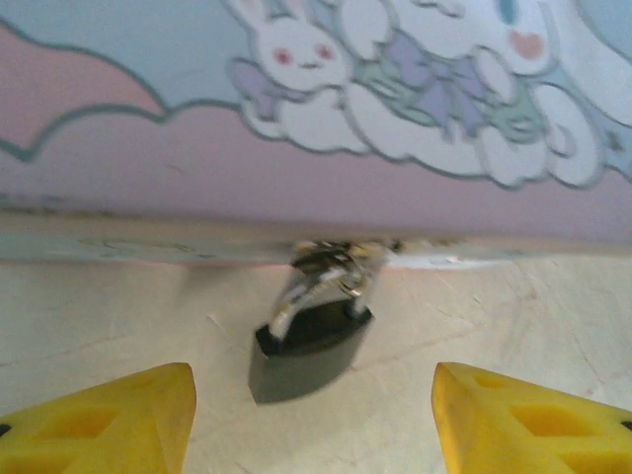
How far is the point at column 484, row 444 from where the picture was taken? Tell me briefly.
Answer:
6.8 centimeters.
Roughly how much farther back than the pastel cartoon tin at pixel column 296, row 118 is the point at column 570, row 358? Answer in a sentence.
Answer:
It's 12.5 centimeters farther away.
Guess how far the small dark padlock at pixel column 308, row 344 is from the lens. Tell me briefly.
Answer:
Depth: 9.1 centimeters.
